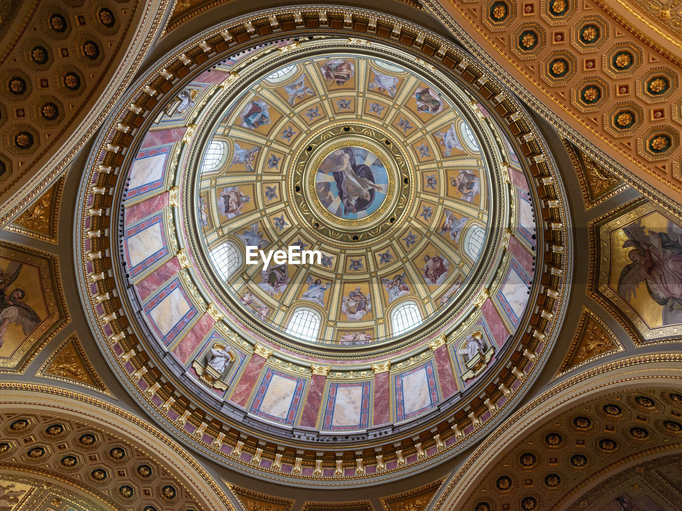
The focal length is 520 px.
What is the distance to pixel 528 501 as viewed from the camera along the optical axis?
1726 centimetres

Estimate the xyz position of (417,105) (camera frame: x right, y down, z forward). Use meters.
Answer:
(4.21, -8.27, 28.36)

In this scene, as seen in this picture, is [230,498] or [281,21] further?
[230,498]

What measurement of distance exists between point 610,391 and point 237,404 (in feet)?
44.0

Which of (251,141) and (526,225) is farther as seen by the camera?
(251,141)

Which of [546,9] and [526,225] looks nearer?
[546,9]

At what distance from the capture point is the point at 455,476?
17.2 m

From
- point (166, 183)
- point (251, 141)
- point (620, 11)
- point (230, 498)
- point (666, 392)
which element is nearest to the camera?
point (620, 11)

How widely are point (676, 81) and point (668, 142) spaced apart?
1267 mm

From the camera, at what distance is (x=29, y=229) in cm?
1516

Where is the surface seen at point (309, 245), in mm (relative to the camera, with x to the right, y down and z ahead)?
(-1915, -634, 31256)

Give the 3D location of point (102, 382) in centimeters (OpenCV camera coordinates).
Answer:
(-778, 413, 1690)

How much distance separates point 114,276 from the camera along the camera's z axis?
58.2 feet

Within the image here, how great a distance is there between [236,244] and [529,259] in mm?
15549

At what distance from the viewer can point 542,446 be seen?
646 inches

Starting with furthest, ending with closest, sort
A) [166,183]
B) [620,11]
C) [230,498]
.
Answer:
[166,183], [230,498], [620,11]

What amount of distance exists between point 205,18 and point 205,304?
13494mm

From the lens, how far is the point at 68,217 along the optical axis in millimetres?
15791

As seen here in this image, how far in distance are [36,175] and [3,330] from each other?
493 centimetres

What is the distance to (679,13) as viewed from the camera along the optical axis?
1007cm

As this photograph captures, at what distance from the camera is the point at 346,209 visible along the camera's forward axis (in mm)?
31343

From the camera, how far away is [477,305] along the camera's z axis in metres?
22.7

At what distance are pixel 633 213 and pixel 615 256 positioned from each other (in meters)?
1.51
